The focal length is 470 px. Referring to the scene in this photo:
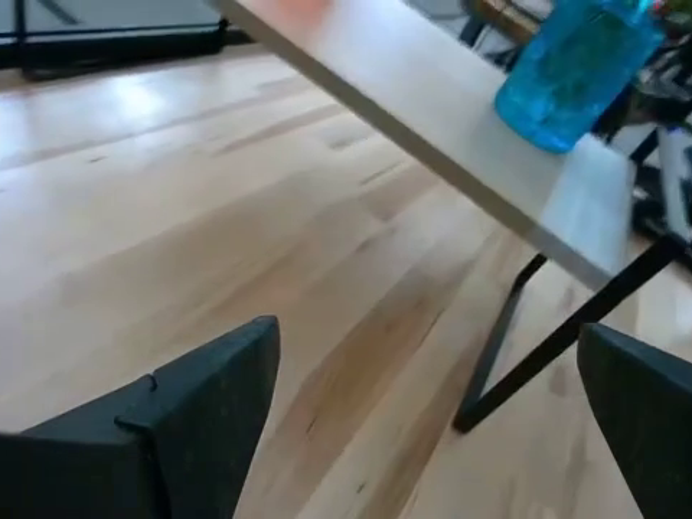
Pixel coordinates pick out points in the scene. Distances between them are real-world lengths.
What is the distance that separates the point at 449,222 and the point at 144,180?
0.262 m

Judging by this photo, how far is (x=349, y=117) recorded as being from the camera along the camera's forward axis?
1.671 feet

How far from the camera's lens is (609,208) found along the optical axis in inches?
10.38

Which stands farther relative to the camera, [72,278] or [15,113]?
[15,113]

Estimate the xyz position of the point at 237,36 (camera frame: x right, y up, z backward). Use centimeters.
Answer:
(-11.4, 23.6, -50.8)

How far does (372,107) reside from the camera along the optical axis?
0.775 ft

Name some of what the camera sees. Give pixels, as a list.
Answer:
- blue glass vase (571,65)

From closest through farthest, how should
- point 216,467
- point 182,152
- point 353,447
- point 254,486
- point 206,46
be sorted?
point 216,467, point 254,486, point 353,447, point 182,152, point 206,46

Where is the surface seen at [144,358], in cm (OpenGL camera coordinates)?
(-10.3, -5.1, -25.0)

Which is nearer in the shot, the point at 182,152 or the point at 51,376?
the point at 51,376

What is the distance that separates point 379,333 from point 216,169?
7.06 inches

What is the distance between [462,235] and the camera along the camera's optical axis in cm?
43.8

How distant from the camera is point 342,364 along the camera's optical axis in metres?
0.290

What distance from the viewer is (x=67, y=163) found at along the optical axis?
0.320 meters

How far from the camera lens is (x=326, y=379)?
0.279 meters

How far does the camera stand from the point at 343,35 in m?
0.281

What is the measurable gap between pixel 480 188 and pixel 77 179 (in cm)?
25.4

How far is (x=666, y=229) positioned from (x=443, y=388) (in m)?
0.171
